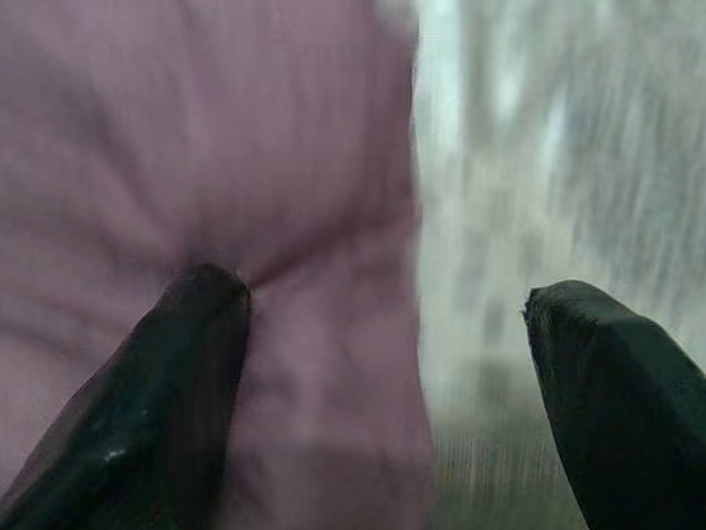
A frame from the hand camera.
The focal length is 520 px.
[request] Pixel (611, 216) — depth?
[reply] The estimated depth of pixel (611, 216) from the camera is 15.6 cm.
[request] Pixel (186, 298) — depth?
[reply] The estimated depth of pixel (186, 298) from the camera is 8.0 cm.
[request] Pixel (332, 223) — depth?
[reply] The estimated depth of pixel (332, 223) from the camera is 10.6 cm.
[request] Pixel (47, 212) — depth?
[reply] The estimated depth of pixel (47, 212) from the camera is 9.1 cm.
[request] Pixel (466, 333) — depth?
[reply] The estimated depth of pixel (466, 333) from the camera is 12.3 cm.
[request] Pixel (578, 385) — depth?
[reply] The estimated depth of pixel (578, 385) from the camera is 8.1 cm.
